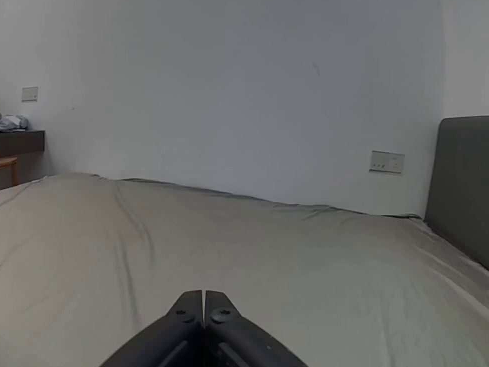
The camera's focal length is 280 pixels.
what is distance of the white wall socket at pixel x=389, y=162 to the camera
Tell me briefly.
In camera coordinates, the white wall socket at pixel x=389, y=162 has a depth of 1.177 metres.
